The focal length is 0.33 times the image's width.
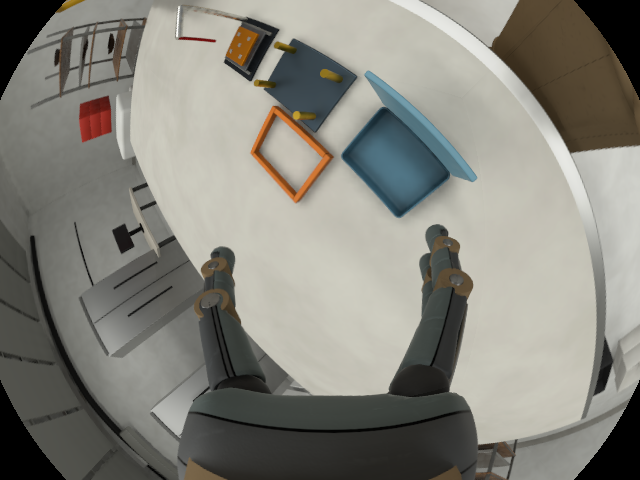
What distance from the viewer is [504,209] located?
247mm

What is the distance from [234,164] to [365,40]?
0.465m

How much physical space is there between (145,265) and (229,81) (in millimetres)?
3057

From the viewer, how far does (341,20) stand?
0.232m

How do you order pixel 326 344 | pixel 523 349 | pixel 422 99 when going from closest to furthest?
pixel 422 99, pixel 523 349, pixel 326 344

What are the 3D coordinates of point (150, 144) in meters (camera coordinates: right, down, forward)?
(-1.057, -0.595, 0.915)

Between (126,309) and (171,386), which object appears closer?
(126,309)

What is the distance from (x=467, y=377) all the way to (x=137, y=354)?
494.9 cm

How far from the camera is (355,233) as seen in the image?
0.434m

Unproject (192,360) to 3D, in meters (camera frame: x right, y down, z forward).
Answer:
(-2.591, 2.449, 3.237)

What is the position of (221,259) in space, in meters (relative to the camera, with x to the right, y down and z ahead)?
(-0.053, 0.011, 0.105)

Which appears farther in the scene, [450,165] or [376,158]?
[376,158]

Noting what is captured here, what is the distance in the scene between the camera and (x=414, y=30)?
0.190 metres

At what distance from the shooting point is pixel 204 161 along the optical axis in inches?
24.78

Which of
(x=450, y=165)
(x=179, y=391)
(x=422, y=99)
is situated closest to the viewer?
(x=450, y=165)

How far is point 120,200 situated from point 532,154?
6.721m

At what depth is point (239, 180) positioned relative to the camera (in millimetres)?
564

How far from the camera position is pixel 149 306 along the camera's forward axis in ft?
6.829

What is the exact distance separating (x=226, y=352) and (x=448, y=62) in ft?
1.325

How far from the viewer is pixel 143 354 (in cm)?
267.5

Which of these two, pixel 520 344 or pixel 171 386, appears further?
pixel 171 386

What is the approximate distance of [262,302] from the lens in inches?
32.27

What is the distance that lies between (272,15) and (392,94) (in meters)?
0.430
